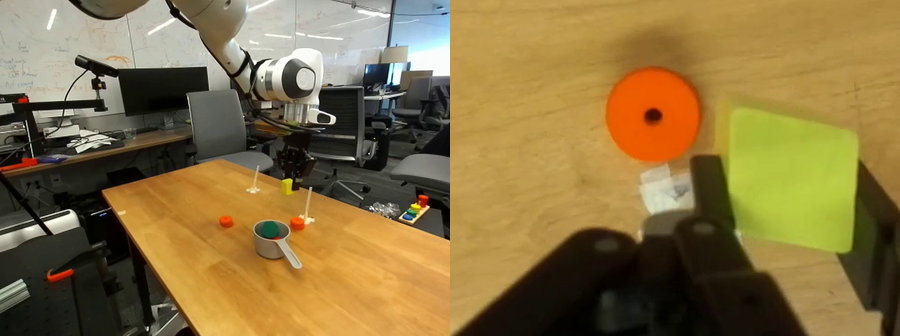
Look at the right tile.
Does the round orange block located at (x=653, y=132) fit in 0.91 inches of space side to side? True or false?
false
How much jaw opening does the yellow block located at (x=793, y=180) require?
1.2 inches
Tell me which of the yellow block located at (x=793, y=180) and the round orange block located at (x=653, y=132) sits nearer to the lens.
the yellow block
